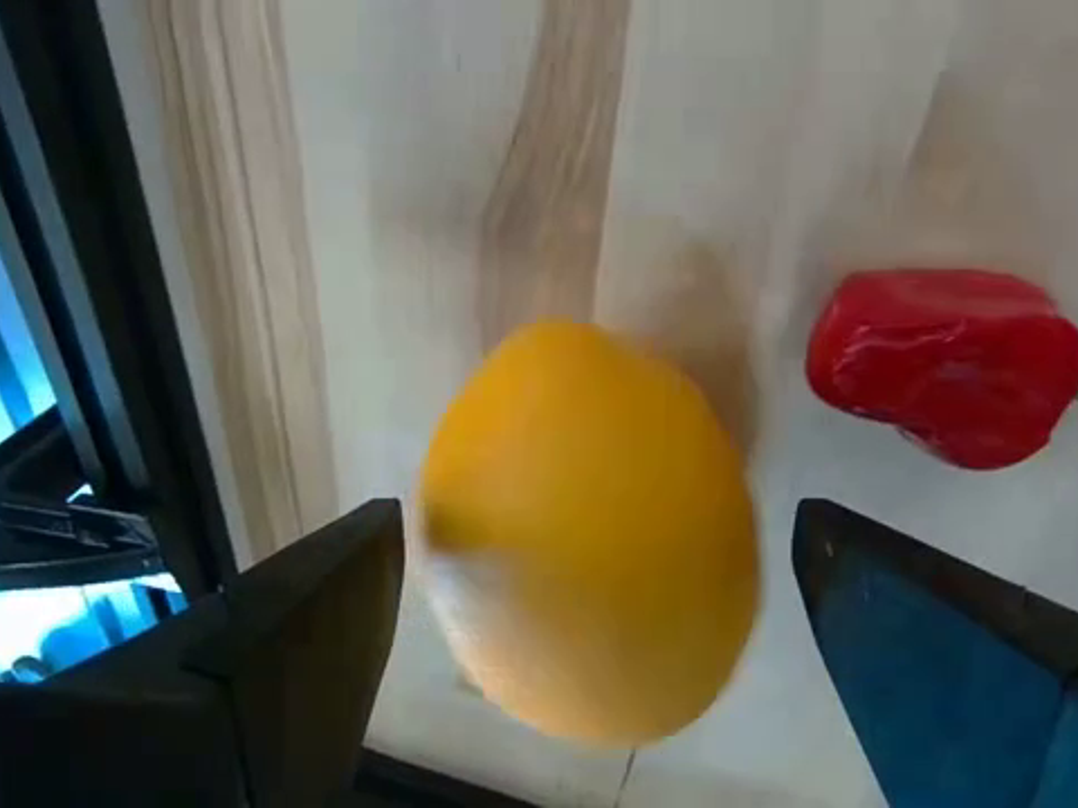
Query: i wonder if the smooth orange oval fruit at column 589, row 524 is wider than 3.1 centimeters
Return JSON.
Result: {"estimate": true}
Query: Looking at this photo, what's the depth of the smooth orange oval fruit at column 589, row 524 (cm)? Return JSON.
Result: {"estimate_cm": 9.3}
